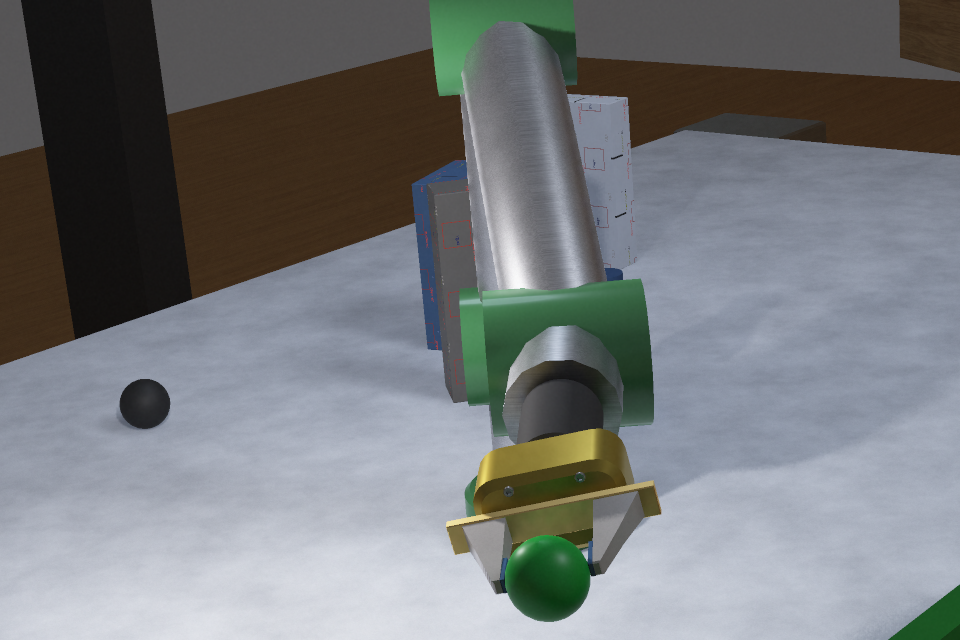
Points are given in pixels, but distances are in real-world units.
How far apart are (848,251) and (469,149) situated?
815mm

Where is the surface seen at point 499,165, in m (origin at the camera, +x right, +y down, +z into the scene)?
(0.011, -0.090, 1.046)

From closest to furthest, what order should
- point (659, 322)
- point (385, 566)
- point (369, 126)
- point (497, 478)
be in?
point (497, 478) < point (385, 566) < point (659, 322) < point (369, 126)

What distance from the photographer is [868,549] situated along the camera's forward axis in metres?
1.201

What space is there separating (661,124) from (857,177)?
12.577 ft

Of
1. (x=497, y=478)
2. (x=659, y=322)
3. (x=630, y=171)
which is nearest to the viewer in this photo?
(x=497, y=478)

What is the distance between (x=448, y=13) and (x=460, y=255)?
42.2cm

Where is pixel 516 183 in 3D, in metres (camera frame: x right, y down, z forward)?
(0.021, -0.078, 1.032)

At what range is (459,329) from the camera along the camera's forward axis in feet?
4.984

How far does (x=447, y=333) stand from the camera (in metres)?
1.518

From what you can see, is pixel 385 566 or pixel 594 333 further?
pixel 385 566

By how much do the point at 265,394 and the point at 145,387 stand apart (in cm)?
12.1

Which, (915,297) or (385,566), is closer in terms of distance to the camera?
(385,566)

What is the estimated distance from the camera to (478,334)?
47.16 inches

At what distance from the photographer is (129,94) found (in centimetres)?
280.7

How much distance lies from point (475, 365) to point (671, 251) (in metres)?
0.769

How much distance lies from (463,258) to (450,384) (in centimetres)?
11.4

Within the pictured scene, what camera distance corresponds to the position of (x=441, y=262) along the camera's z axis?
149.9cm

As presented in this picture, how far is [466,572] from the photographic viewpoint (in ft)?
4.001

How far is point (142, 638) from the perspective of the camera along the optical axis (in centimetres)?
116.6

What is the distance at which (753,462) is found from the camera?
1360mm

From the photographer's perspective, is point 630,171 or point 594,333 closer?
point 594,333

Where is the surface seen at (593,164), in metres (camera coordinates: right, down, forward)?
(0.117, -0.161, 1.860)
